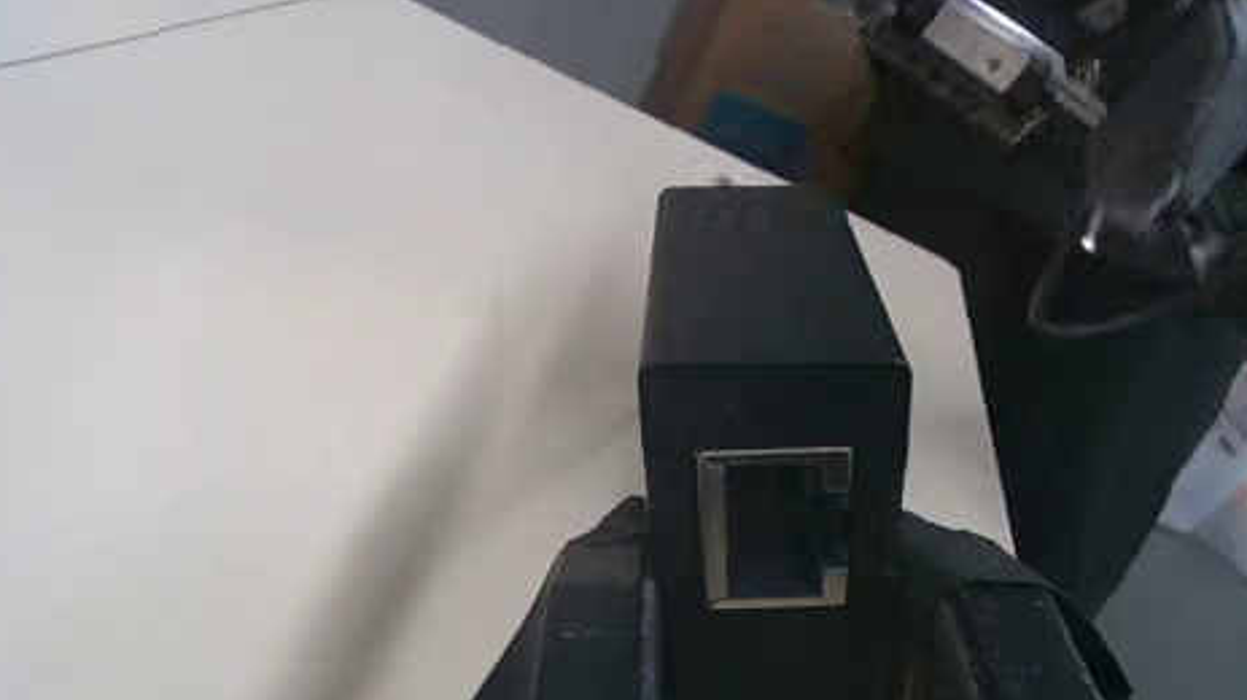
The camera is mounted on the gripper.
width of the empty port located at 779,531? A rough figure will do.
~11 millimetres
